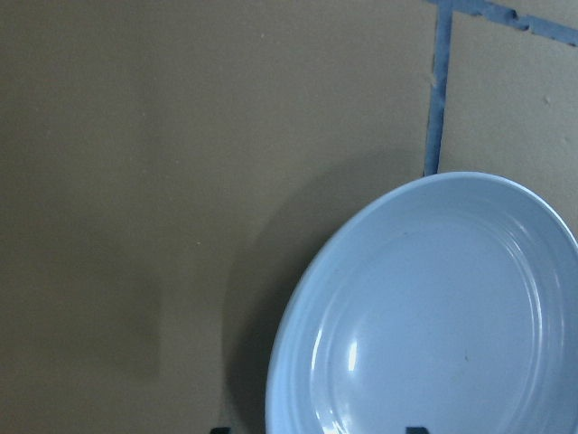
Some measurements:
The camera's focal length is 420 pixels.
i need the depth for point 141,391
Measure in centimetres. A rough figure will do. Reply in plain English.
The camera is separated from point 141,391 by 18 cm.

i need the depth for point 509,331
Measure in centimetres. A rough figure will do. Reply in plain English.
The camera is separated from point 509,331 by 25 cm.

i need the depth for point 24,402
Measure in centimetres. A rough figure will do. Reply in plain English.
The camera is separated from point 24,402 by 16 cm.

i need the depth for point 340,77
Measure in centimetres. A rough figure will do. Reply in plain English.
The camera is separated from point 340,77 by 20 cm.

